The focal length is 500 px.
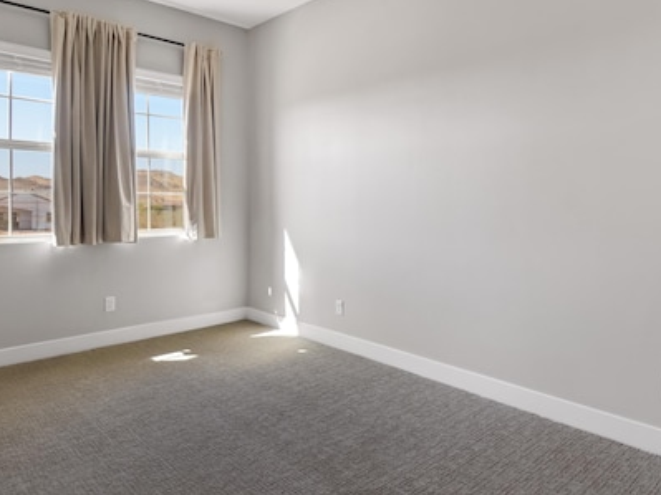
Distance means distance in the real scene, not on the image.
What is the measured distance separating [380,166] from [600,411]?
2234 millimetres

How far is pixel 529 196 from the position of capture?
308 cm

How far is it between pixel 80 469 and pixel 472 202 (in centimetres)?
271

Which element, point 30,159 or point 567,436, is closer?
point 567,436

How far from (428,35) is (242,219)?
277 cm

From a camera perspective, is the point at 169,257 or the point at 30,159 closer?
the point at 30,159

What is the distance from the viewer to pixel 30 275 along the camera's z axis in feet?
13.3

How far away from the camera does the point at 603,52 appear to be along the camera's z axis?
8.89 feet

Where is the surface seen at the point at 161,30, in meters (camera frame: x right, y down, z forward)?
(-1.59, -2.05, 4.63)

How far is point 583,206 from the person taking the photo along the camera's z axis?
2851mm

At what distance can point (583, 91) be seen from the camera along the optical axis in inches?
110

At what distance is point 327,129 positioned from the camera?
176 inches

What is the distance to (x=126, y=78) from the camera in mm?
4319

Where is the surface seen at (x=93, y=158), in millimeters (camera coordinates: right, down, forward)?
(-1963, -749, 4143)

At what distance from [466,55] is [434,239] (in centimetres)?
130

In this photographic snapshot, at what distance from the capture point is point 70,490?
232cm

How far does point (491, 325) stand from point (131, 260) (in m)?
3.15

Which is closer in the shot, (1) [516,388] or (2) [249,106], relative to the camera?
(1) [516,388]

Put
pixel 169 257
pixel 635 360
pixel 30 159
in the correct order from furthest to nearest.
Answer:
pixel 169 257
pixel 30 159
pixel 635 360

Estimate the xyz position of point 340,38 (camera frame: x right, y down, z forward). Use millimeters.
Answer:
(87, -1826, 4272)

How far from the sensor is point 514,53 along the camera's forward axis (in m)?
3.09

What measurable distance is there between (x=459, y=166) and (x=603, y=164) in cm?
93

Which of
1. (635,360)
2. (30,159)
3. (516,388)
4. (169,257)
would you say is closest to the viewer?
(635,360)
